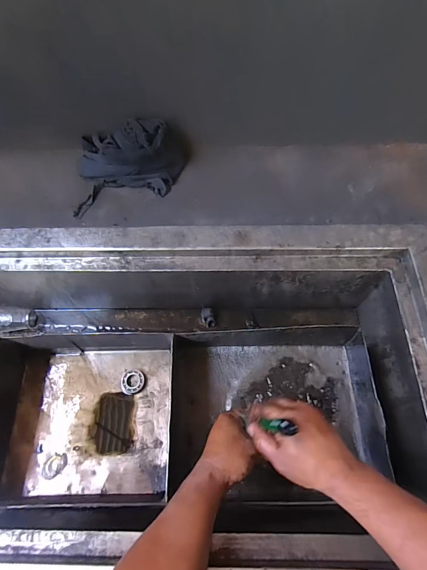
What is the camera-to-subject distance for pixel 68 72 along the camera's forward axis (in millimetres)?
555

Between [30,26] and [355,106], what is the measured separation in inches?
22.01

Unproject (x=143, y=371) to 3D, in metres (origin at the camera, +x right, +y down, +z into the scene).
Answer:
(-0.145, 0.180, 0.691)

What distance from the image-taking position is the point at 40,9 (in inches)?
19.07

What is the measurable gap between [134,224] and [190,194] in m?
0.12

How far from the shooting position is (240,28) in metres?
0.60

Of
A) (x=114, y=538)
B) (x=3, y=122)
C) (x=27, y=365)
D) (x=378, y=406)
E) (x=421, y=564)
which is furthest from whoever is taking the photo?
(x=27, y=365)

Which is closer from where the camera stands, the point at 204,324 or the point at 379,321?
the point at 379,321

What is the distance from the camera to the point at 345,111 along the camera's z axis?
0.64 metres

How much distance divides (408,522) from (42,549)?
0.44 metres

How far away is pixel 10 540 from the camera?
433 mm

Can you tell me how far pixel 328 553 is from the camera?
0.42 meters

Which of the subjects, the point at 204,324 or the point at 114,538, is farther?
the point at 204,324

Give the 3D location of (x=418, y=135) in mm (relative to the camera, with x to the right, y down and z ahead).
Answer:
(398, -290, 647)

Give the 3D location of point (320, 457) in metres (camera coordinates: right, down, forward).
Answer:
(0.127, 0.206, 0.398)

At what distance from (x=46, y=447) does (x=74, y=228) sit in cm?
41.5

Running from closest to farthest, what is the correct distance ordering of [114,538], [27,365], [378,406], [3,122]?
[114,538]
[378,406]
[3,122]
[27,365]

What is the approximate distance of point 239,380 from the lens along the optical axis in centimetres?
67.0

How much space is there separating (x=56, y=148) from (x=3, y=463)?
0.60m

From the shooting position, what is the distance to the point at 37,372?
687 mm

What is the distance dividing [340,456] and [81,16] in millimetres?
730

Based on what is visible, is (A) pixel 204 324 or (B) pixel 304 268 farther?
(A) pixel 204 324

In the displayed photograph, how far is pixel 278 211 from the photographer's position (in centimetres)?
61.3
